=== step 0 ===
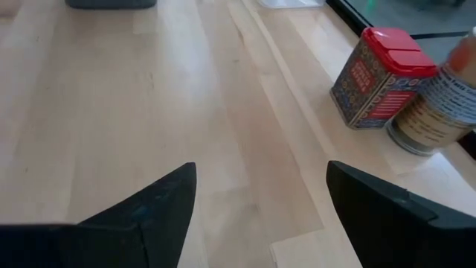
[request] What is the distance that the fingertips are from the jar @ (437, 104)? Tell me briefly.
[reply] Close to 19.3 cm.
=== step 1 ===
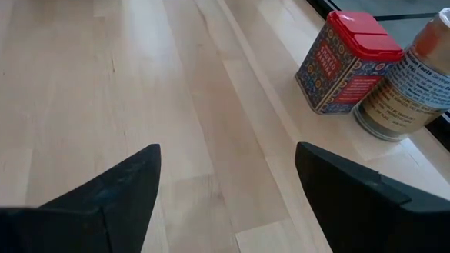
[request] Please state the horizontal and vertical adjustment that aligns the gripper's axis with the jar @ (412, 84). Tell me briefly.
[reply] Jog 15.9 cm right and 0.9 cm up.
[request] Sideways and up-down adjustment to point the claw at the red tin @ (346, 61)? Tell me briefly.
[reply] Needs 11.3 cm right and 2.5 cm up to point at the red tin @ (346, 61).
